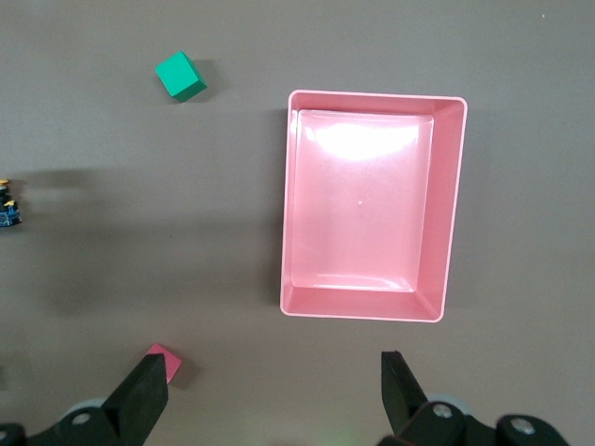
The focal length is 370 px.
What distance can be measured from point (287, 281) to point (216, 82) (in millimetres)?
339

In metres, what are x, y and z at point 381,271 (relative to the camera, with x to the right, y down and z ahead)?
(0.145, 0.083, 0.632)

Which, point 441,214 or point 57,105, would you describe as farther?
point 57,105

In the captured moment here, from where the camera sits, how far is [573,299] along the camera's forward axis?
0.628m

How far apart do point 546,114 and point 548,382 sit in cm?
47.4

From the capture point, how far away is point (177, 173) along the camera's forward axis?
2.006 feet

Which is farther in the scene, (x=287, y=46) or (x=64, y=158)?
(x=64, y=158)

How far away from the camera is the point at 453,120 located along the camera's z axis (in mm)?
524

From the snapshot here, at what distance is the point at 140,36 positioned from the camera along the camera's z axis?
0.576m

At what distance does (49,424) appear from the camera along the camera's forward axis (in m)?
0.698

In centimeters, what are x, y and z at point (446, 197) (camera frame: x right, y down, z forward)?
(22.0, -3.8, 53.8)

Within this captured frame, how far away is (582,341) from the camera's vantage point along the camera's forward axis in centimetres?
64.1

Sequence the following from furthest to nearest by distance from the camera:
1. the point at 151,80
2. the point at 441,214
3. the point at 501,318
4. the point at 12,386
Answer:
the point at 12,386 → the point at 501,318 → the point at 151,80 → the point at 441,214

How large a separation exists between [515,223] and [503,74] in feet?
0.795

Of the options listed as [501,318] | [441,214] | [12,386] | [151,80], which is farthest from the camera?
[12,386]

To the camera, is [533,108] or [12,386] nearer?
[533,108]

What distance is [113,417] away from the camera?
112mm

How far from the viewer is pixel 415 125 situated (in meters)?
0.588

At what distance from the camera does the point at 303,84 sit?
0.582m

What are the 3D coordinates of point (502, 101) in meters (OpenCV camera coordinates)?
(0.327, -0.194, 0.578)

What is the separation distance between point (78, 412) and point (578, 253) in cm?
74.4

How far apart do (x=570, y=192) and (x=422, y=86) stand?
30.5 centimetres

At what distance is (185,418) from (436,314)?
1.653 feet
